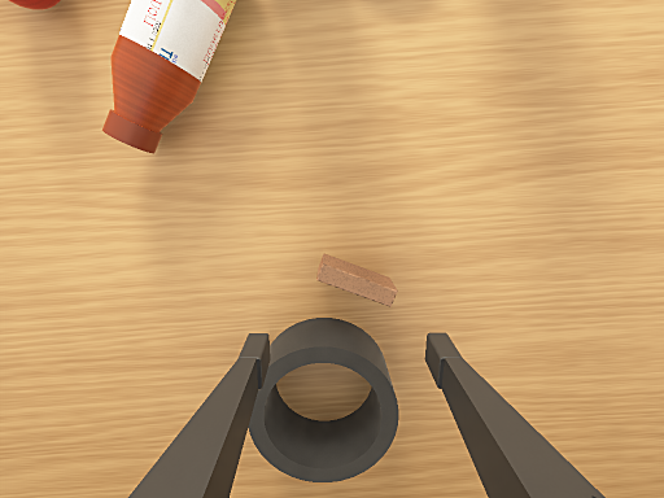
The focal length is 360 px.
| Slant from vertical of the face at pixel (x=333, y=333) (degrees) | 0 deg |
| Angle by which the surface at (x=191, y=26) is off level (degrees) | 44 deg |
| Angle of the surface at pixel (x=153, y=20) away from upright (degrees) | 88 deg |
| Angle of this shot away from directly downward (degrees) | 11 deg |
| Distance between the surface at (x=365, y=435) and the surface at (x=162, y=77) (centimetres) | 25.8 cm |
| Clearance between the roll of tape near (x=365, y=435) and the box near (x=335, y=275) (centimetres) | 3.1 cm |
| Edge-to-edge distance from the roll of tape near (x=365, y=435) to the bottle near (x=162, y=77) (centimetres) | 14.8 cm |
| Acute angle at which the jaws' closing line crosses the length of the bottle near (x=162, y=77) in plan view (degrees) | 62 deg |
